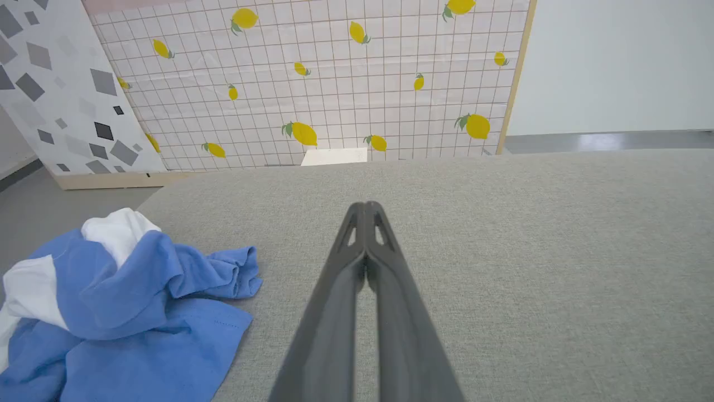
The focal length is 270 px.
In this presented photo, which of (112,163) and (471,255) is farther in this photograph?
(112,163)

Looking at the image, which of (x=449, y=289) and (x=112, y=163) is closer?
(x=449, y=289)

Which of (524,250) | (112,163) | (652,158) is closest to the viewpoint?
(524,250)

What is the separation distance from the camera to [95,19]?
0.74 m

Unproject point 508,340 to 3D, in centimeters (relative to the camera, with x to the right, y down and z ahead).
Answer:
(11.7, 11.4, 20.3)

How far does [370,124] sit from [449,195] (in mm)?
614

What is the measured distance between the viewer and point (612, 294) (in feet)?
0.73

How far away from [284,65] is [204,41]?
236 millimetres

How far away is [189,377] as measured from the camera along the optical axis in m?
0.19

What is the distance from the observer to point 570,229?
11.20 inches

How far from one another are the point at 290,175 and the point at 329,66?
51.7 centimetres

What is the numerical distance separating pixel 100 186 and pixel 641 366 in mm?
1578

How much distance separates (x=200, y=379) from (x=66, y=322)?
107 mm

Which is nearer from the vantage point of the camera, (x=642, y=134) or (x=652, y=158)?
(x=652, y=158)

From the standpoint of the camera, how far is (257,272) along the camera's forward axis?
26.2cm

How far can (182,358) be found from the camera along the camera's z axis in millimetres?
198

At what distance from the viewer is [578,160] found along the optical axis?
0.41 metres

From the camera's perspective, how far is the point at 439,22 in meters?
0.74

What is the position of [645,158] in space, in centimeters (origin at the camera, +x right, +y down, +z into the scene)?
(45.8, -5.1, 40.8)

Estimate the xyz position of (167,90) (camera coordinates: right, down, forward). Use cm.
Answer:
(-60.8, -32.5, 86.5)

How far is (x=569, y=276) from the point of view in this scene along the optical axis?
24.0 centimetres

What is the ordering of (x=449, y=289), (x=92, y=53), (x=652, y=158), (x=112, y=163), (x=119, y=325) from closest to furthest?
(x=119, y=325)
(x=449, y=289)
(x=652, y=158)
(x=92, y=53)
(x=112, y=163)

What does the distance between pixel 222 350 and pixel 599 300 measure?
1.012 feet
